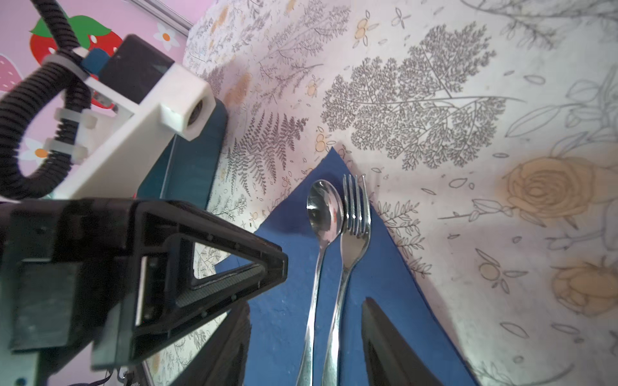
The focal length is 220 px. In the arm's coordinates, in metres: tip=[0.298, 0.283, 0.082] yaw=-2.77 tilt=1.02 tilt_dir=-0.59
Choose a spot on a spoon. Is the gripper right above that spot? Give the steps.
Spoon: at (324, 206)
Spot straight below the gripper: (371, 294)
Error right in the image ≈ -0.026 m
Error up in the image ≈ 0.056 m
Image right, in the arm's axes = (cos(yaw), sin(yaw)) = (cos(-2.77), sin(-2.77)) = (-0.932, -0.363)
Image up, in the arm's axes = (-sin(yaw), cos(yaw)) = (0.363, -0.932)
Move = error right × image right + error up × image up = -0.026 × (-0.932, -0.363) + 0.056 × (0.363, -0.932) = (0.045, -0.043) m
New position = tip + move = (0.298, 0.283) + (0.045, -0.043) = (0.343, 0.240) m
Distance to move = √(0.045² + (-0.043)²) = 0.062 m
Lined up (within 0.02 m)? 0.062 ≥ 0.02, so no
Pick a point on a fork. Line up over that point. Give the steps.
Fork: at (357, 220)
Spot straight below the gripper: (371, 294)
Error right in the image ≈ -0.005 m
Error up in the image ≈ 0.046 m
Image right, in the arm's axes = (cos(yaw), sin(yaw)) = (cos(-2.77), sin(-2.77)) = (-0.932, -0.363)
Image up, in the arm's axes = (-sin(yaw), cos(yaw)) = (0.363, -0.932)
Move = error right × image right + error up × image up = -0.005 × (-0.932, -0.363) + 0.046 × (0.363, -0.932) = (0.021, -0.041) m
New position = tip + move = (0.298, 0.283) + (0.021, -0.041) = (0.319, 0.242) m
Distance to move = √(0.021² + (-0.041)²) = 0.046 m
Lined up before moving (within 0.02 m)? 0.046 ≥ 0.02, so no
